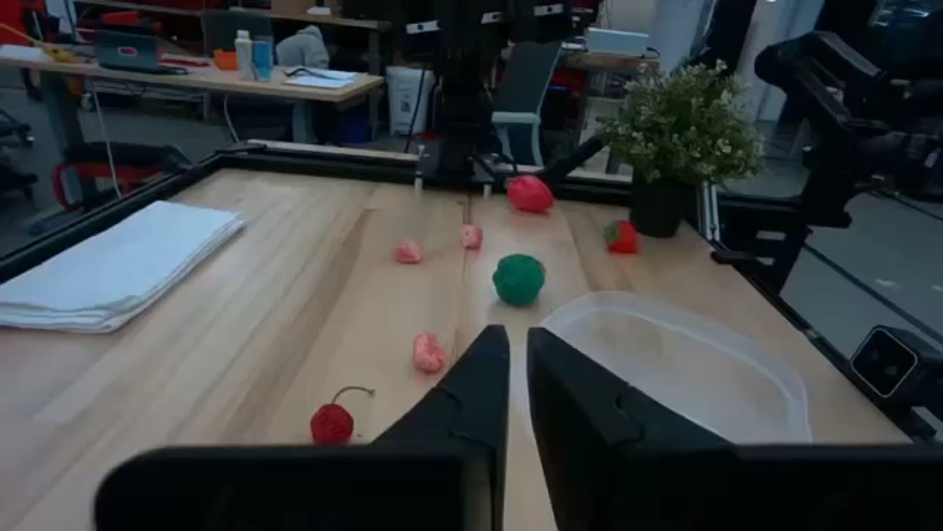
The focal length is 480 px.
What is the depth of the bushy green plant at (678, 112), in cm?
59.1
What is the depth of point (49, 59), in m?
2.12
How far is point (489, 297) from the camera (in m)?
0.48
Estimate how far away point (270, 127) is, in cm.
261.3
